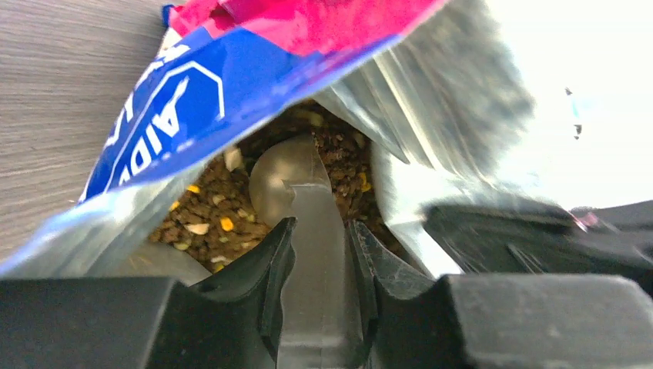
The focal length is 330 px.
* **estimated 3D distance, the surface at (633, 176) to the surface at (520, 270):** 589 mm.
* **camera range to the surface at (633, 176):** 547 mm.
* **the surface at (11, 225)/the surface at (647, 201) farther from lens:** The surface at (11, 225).
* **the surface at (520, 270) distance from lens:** 144 mm.
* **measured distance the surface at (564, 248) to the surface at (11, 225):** 278 mm.
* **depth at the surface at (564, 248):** 129 mm.
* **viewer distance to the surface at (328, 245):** 122 mm.
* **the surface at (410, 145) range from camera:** 138 mm.
